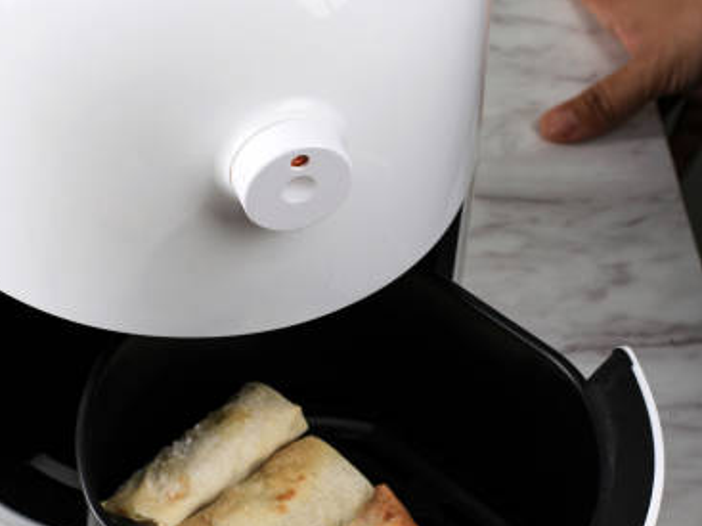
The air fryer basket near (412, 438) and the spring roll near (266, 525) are 4.2 inches apart.
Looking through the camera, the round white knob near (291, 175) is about 36.0 inches away.
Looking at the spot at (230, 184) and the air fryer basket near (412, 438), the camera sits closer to the spot at (230, 184).
